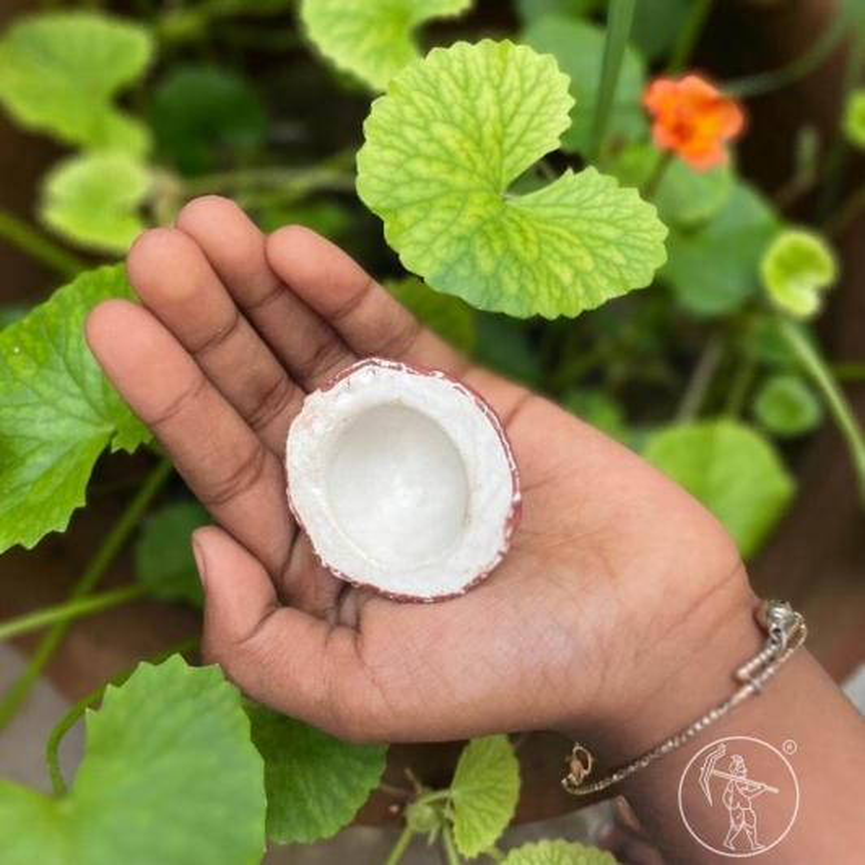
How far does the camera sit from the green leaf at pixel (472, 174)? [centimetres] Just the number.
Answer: 32.1
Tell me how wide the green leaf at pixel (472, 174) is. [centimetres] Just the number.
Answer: 6.6
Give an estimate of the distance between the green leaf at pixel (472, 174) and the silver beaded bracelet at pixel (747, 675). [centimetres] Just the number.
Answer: 12.4
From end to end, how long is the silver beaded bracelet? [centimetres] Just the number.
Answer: 6.3
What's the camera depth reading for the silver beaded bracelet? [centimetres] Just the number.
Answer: 32.7
